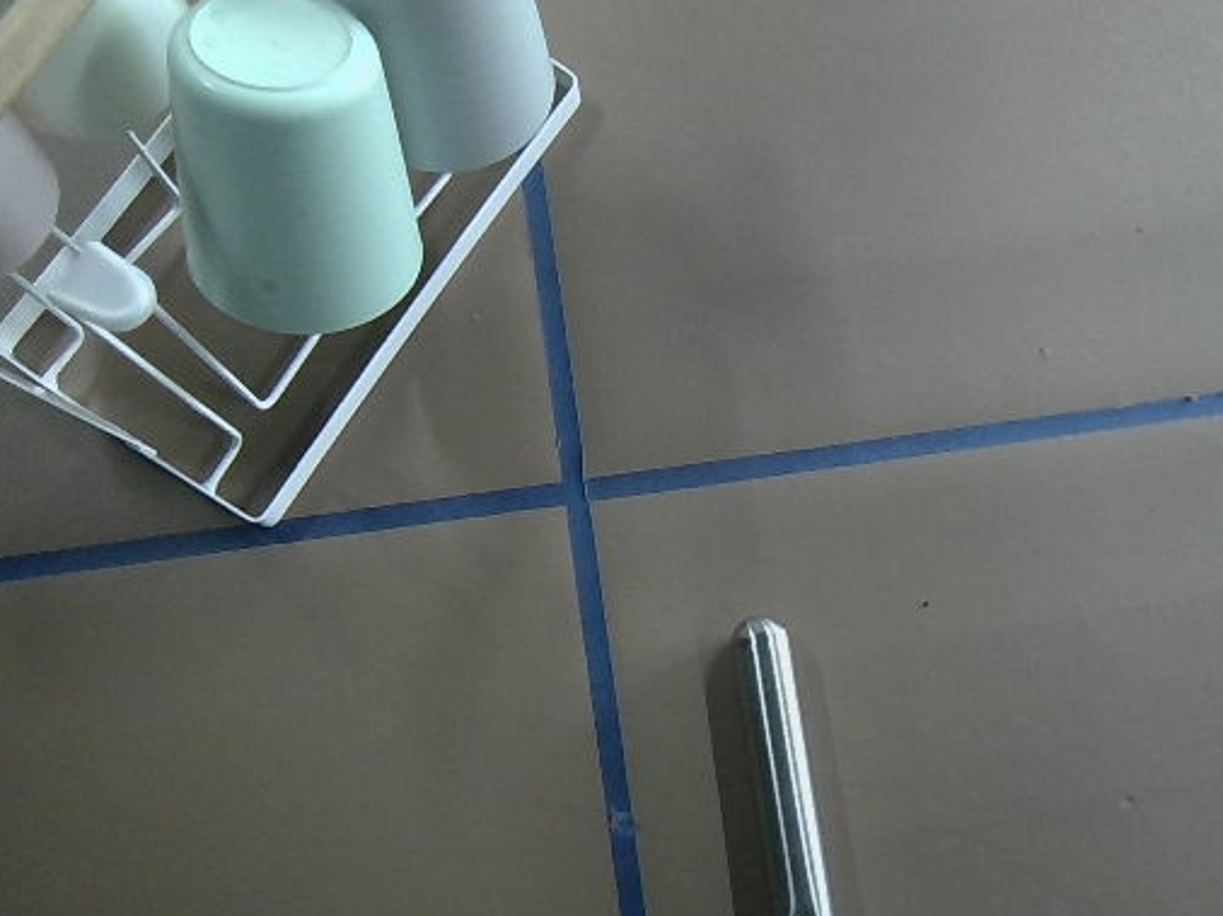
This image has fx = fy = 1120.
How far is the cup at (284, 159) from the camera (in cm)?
32.1
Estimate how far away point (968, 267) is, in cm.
48.4
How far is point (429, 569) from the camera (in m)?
0.45
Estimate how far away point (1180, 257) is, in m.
0.49
